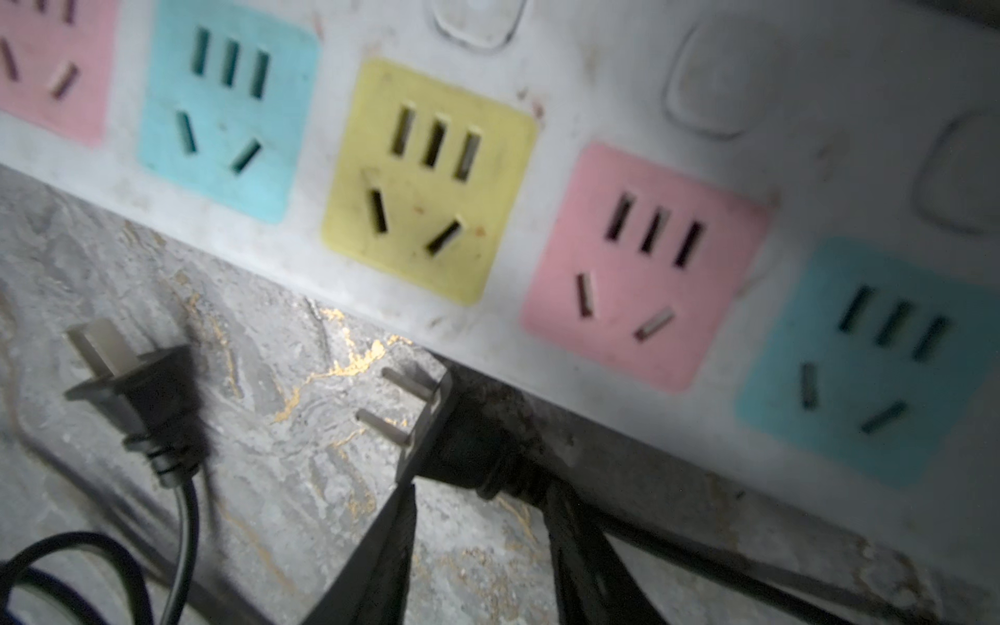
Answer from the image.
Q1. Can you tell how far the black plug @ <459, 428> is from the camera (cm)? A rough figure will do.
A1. Roughly 9 cm from the viewpoint.

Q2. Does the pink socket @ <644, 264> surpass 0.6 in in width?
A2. yes

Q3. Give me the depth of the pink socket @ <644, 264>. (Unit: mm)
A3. That's 62 mm.

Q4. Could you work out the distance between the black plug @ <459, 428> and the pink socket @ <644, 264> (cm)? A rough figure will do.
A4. About 6 cm apart.

